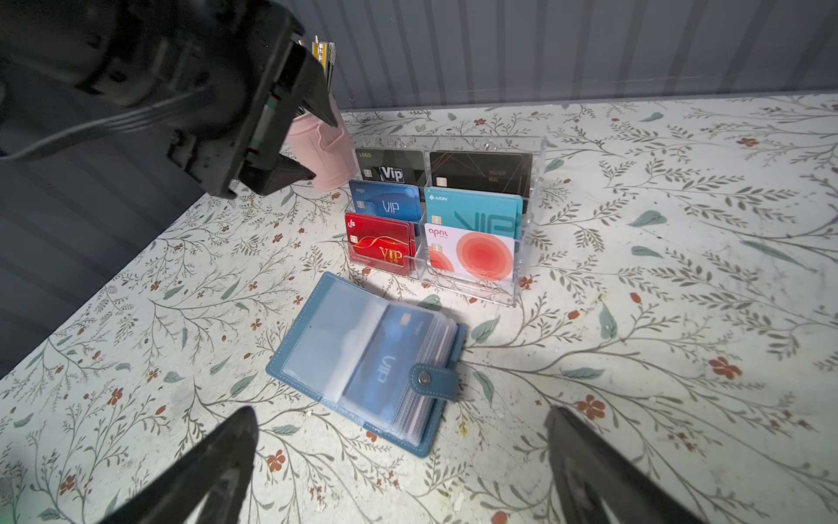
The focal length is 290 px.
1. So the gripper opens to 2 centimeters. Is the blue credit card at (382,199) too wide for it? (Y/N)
Y.
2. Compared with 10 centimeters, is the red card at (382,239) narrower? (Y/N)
Y.
